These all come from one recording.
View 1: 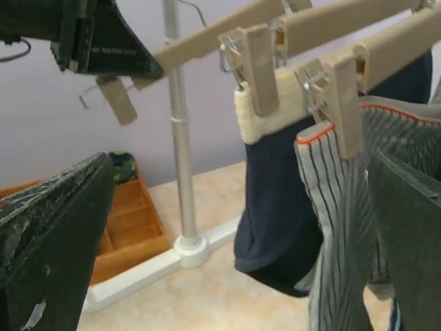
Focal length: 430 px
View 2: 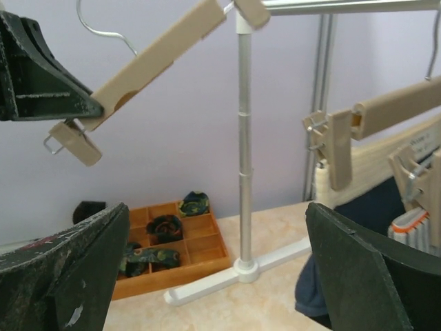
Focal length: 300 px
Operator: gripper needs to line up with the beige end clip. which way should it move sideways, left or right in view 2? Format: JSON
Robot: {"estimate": "left"}
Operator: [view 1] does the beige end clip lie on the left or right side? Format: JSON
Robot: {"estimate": "right"}
